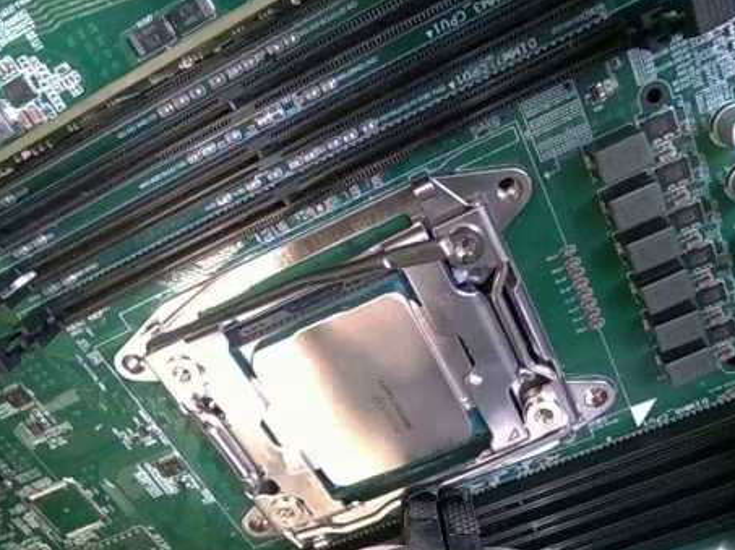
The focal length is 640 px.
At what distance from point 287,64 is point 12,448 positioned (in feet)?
0.396

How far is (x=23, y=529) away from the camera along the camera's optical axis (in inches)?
6.84

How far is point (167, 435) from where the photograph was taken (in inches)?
6.25

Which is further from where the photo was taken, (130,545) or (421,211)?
(130,545)

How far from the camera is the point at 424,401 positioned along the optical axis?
14.2cm

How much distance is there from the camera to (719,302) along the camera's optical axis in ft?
0.454

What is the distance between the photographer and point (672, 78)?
0.398 feet

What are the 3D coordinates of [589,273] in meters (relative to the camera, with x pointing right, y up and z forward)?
(0.048, 0.000, 0.137)

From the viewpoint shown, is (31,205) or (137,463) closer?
(31,205)

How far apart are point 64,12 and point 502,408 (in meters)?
0.119

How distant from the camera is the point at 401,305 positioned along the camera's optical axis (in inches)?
5.26

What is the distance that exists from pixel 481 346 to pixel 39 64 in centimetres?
10.4

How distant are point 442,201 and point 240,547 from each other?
0.366 feet

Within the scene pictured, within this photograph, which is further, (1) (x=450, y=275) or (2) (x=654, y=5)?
(1) (x=450, y=275)

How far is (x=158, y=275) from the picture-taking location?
13.9 cm

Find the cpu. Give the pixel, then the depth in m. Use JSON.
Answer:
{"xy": [369, 401], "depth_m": 0.143}

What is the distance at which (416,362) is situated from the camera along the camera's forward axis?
0.454ft

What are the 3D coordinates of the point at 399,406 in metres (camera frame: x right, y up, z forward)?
(0.007, -0.030, 0.143)
